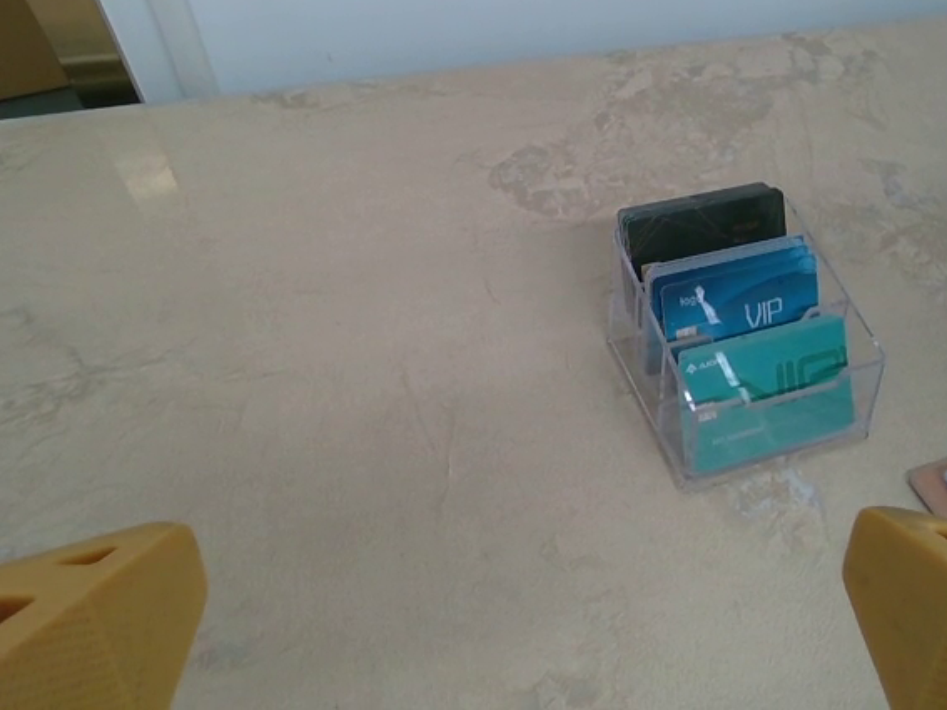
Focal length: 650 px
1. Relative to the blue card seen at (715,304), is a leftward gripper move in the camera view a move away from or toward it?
away from
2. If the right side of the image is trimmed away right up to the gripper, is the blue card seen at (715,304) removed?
yes
